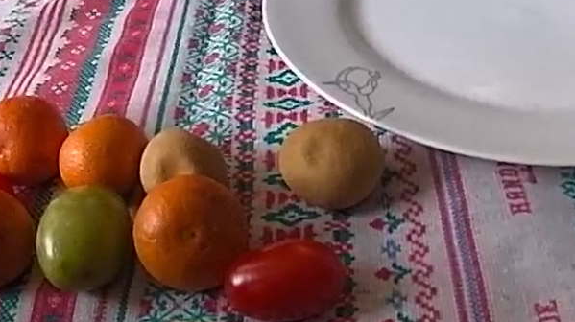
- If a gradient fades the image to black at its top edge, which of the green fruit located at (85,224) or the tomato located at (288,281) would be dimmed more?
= the green fruit
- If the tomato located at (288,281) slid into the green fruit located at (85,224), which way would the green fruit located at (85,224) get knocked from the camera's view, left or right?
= left
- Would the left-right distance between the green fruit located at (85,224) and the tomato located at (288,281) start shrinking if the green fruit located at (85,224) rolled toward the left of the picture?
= no
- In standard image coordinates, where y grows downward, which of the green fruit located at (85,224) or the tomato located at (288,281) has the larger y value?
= the tomato
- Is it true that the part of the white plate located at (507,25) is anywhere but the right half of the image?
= no
